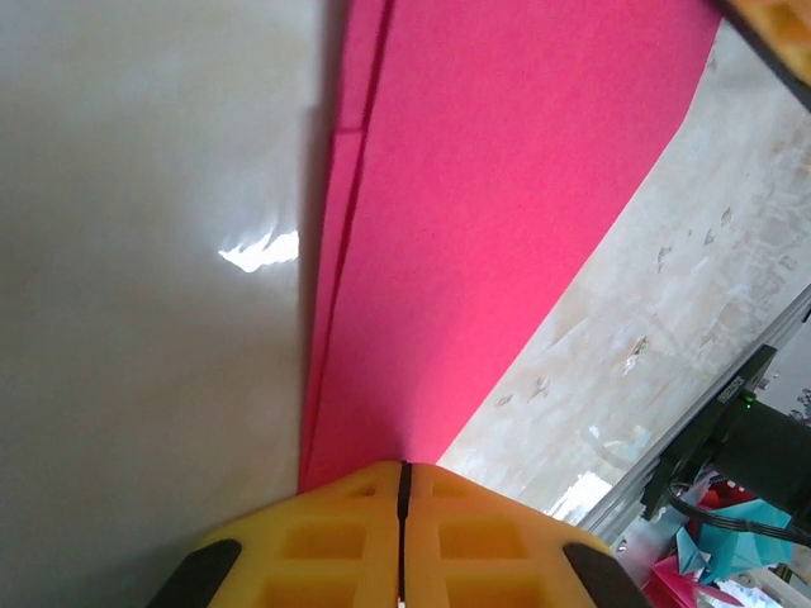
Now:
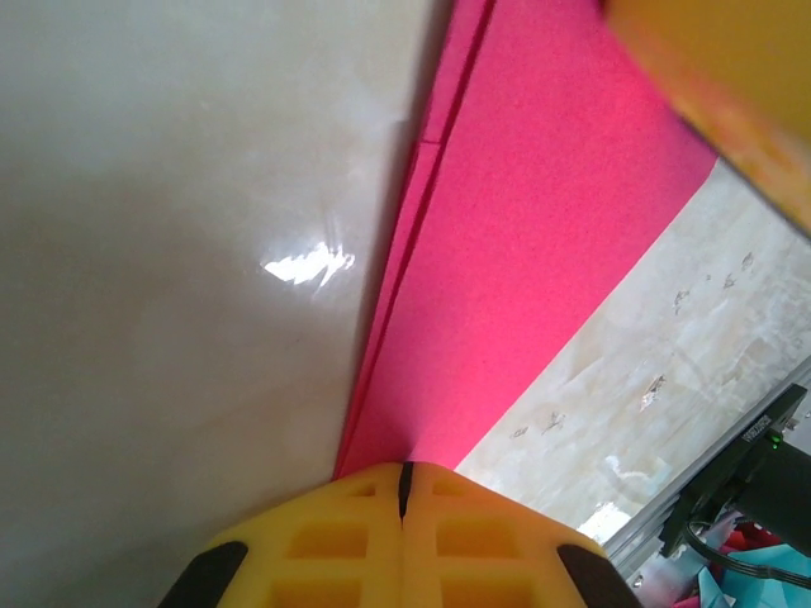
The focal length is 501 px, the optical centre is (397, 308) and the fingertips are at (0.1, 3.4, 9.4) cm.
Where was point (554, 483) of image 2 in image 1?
[540, 453]
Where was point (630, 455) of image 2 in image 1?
[614, 421]
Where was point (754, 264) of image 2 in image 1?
[732, 219]
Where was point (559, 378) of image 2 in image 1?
[543, 342]
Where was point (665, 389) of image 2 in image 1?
[648, 352]
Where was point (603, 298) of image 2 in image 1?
[581, 264]
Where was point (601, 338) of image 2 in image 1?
[584, 300]
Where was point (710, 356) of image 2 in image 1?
[689, 318]
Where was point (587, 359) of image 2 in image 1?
[571, 322]
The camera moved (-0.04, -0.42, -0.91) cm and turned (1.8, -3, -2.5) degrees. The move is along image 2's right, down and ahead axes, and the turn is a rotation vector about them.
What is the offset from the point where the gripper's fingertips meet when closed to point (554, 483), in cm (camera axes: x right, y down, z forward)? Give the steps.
Match in image 1: (540, 453)
Lens distortion: small
Without the rotation = (540, 453) rotated by (-1.8, 3, 2.5) degrees = (563, 480)
Shift in x = 563 - 554 = 9 px, too small to triangulate
Depth by eye ≈ 15.1 cm
Right of the camera = (x - centre x) · depth / focal length = (554 - 397) · 15.1 / 501 = 4.7 cm
Down from the camera = (y - centre y) · depth / focal length = (483 - 308) · 15.1 / 501 = 5.3 cm
Offset = (right, down, depth) - fingertips = (4.7, 5.3, 15.1) - (0.1, 3.4, 9.4) = (4.6, 1.9, 5.7) cm
Between the fingers? no
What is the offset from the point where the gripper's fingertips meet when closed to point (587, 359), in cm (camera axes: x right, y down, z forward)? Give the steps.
Match in image 1: (571, 322)
Lens distortion: small
Without the rotation = (571, 322) rotated by (-1.8, 3, 2.5) degrees = (600, 347)
Shift in x = 600 - 587 = 13 px
Pixels from centre = 600 - 397 = 203 px
Depth = (focal length · move right - pixels from centre · move ahead) / shift = (501 · (-0.04) - 203 · (-0.91)) / 13 = (-20.04 - (-184.73)) / 13 = 164.69 / 13 = 12.7 cm
Right of the camera = (x - centre x) · depth / focal length = (587 - 397) · 12.7 / 501 = 4.8 cm
Down from the camera = (y - centre y) · depth / focal length = (359 - 308) · 12.7 / 501 = 1.3 cm
Offset = (right, down, depth) - fingertips = (4.8, 1.3, 12.7) - (0.1, 3.4, 9.4) = (4.7, -2.1, 3.3) cm
Between the fingers? no
